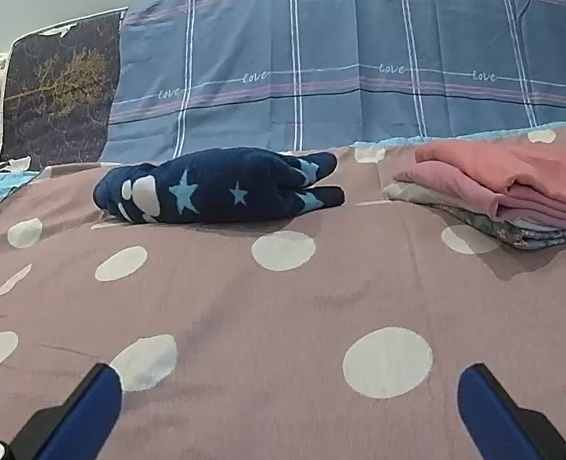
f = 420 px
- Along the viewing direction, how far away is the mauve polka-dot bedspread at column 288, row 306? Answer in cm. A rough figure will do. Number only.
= 36
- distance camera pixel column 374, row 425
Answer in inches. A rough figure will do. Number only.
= 10
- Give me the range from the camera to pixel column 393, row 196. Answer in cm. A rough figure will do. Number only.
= 59
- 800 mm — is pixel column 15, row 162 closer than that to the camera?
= nope
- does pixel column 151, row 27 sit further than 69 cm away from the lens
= yep
